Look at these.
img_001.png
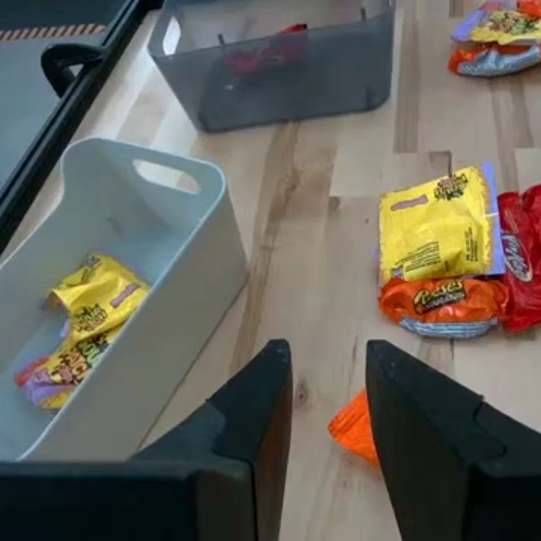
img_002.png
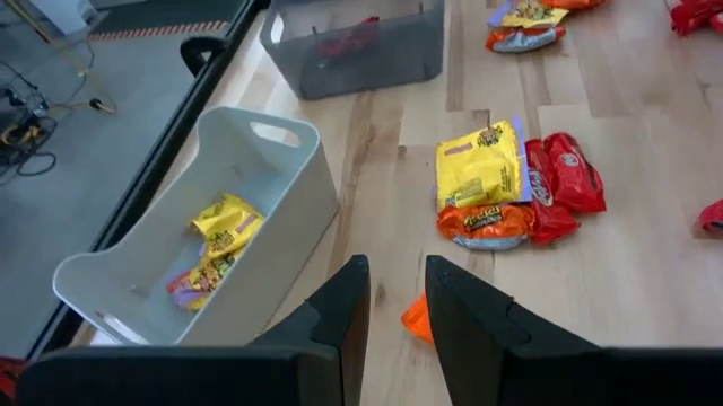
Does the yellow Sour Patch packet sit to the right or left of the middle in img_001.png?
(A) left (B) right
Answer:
B
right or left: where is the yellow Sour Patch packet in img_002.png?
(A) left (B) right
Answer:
B
